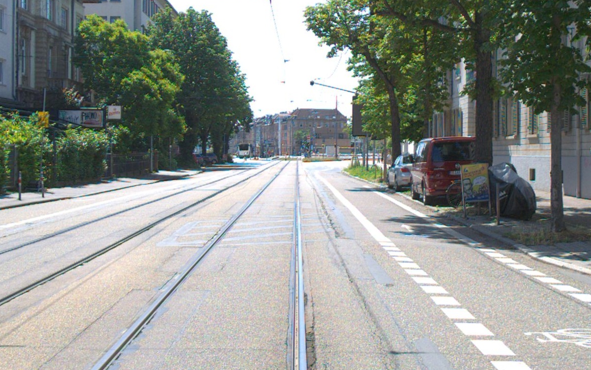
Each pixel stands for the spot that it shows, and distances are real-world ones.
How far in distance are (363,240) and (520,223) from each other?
17.4 feet

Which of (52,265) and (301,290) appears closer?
(301,290)

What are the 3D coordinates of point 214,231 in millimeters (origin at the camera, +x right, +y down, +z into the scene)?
(-1597, 875, 16155)

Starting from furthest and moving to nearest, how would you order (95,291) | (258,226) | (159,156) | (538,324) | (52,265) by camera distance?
(159,156) > (258,226) > (52,265) > (95,291) > (538,324)

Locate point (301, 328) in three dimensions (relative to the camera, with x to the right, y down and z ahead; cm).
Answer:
(6, 125, 751)

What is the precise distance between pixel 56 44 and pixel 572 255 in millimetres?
48638

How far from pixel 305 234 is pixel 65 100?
35994mm

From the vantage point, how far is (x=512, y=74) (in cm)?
1543

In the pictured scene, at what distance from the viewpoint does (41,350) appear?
636 centimetres

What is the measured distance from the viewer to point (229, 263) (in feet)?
37.5

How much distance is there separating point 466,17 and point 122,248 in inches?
476

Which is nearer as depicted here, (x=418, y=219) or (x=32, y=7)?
(x=418, y=219)

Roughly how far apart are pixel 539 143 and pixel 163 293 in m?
24.5

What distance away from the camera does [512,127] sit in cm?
3559

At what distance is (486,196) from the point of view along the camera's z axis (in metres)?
20.1

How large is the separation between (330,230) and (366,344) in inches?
400

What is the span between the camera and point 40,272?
1053 cm

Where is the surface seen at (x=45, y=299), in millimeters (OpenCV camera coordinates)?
(-2528, 1101, 8395)

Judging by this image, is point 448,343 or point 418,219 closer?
point 448,343

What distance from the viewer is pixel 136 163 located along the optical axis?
187ft

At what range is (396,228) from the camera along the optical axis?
1777 cm

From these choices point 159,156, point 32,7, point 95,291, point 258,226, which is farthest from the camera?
point 159,156

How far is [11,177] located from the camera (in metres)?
32.5
